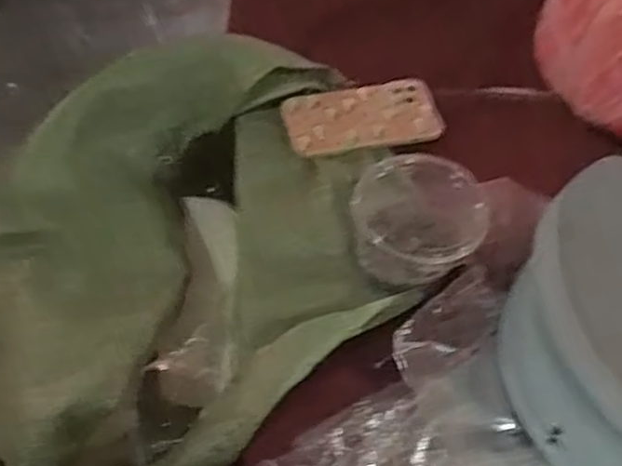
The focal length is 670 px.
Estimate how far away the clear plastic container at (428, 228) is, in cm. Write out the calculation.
Edges: (351, 218), (489, 218)
Physical size ~ 12.6 cm
Size in the image = 489 - 351 = 138 px
Depth = focal length * physical size / size in the image = 670 * 12.6 / 138 = 61.2 cm
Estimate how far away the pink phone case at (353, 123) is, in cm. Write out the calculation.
Edges: (286, 130), (437, 108)
Physical size ~ 16.0 cm
Size in the image = sqrt((437 - 286)**2 + (130 - 108)**2) = 153 px
Depth = focal length * physical size / size in the image = 670 * 16.0 / 153 = 70.1 cm
